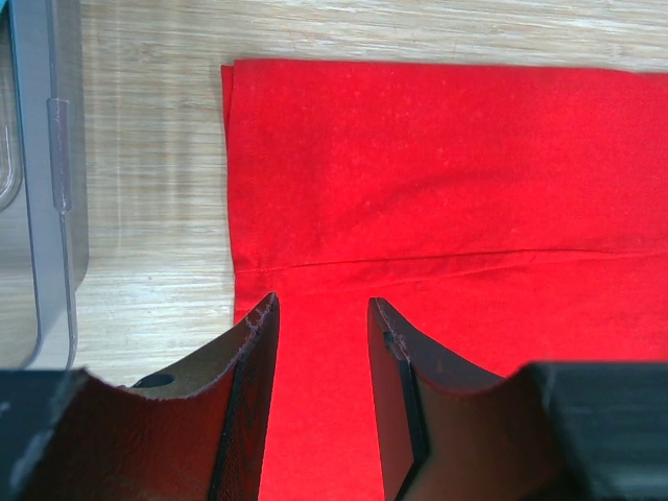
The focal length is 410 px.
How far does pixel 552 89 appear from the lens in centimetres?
24.2

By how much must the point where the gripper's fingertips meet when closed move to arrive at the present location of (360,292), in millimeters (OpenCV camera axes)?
(20, 7, 111)

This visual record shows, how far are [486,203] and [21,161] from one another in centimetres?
26.0

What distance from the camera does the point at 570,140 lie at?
0.830ft

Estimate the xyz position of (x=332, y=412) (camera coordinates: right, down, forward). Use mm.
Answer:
(-2, 111, 284)

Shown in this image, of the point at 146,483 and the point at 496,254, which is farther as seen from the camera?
the point at 496,254

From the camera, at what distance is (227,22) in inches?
8.11

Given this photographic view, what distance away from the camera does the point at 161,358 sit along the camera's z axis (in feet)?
0.828

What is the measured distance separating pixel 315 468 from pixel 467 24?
30.4cm

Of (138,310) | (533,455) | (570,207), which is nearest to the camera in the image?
(533,455)

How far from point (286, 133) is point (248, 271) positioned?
0.083 m

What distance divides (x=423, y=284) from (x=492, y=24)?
0.156 meters

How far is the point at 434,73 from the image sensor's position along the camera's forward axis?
8.99 inches

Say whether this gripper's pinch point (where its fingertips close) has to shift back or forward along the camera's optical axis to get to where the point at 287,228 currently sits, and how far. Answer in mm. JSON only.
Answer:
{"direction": "forward", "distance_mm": 90}

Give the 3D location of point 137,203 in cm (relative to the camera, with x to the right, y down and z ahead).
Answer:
(-10.9, -2.7, 22.4)

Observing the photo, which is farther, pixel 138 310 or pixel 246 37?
pixel 138 310

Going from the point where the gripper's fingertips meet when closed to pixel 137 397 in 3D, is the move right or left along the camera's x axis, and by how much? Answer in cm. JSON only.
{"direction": "left", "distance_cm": 1.7}

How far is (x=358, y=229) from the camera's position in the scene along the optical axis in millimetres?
247

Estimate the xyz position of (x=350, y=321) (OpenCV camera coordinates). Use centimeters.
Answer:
(1.0, 4.5, 26.6)

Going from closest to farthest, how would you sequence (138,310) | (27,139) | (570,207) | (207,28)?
(27,139) < (207,28) < (138,310) < (570,207)

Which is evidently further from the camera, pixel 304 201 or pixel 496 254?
pixel 496 254

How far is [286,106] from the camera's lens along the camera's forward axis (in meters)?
0.220

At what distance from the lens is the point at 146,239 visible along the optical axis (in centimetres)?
23.1

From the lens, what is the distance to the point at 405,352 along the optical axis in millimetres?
92

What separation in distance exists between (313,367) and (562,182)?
0.201m

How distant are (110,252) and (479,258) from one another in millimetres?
223

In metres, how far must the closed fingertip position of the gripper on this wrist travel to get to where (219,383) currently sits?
0.080
